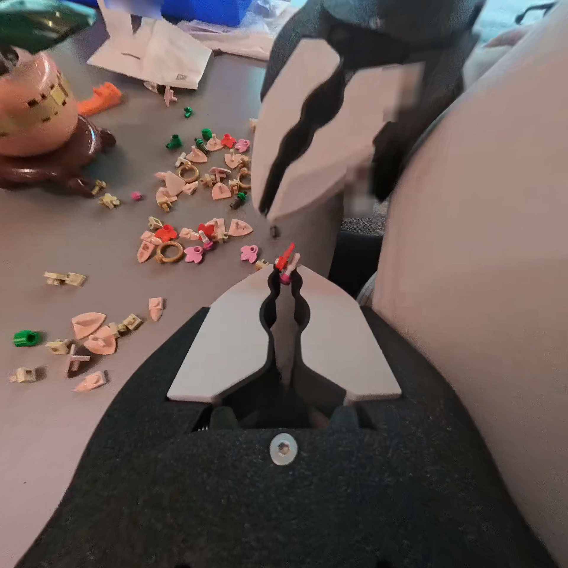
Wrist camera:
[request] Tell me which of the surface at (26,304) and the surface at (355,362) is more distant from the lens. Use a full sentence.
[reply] From the camera's viewpoint, the farther of the surface at (26,304) and the surface at (355,362) is the surface at (26,304).
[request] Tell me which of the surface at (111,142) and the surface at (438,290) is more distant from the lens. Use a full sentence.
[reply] From the camera's viewpoint, the farther of the surface at (111,142) and the surface at (438,290) is the surface at (111,142).
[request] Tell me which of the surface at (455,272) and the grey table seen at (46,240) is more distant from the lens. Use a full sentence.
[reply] From the camera's viewpoint, the farther of the surface at (455,272) and the grey table seen at (46,240) is the grey table seen at (46,240).
